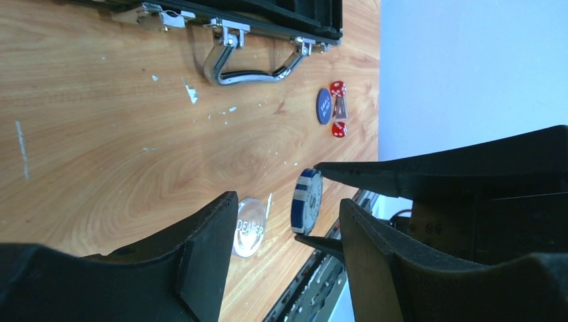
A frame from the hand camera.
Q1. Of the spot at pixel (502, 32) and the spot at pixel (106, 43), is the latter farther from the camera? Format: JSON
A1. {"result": false}

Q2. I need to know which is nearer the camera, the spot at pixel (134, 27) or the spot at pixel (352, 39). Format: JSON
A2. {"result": "spot at pixel (134, 27)"}

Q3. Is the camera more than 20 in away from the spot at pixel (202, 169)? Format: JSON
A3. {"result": false}

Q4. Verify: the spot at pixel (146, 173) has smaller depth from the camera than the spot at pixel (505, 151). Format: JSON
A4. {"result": false}

